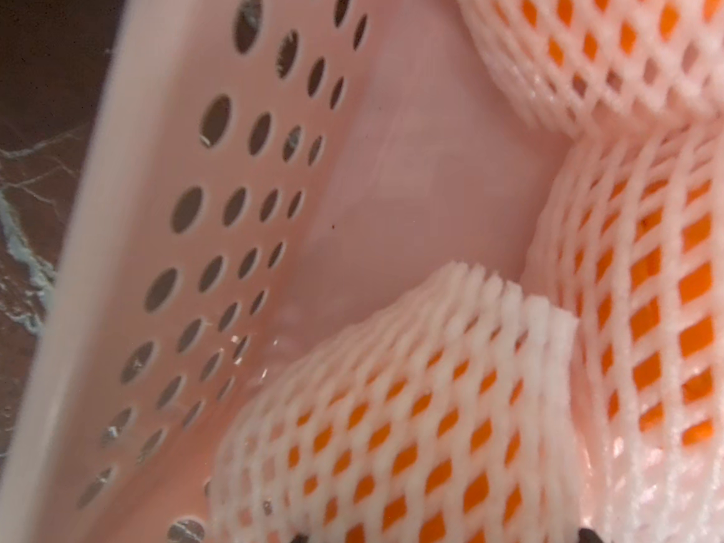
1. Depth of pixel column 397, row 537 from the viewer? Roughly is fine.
Depth: 0.07 m.
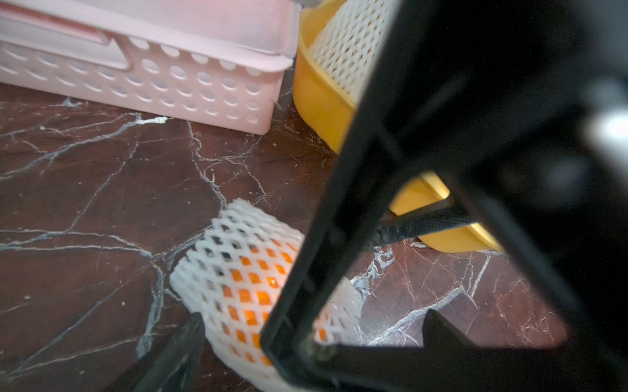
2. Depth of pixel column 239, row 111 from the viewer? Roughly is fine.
Depth: 0.17 m.
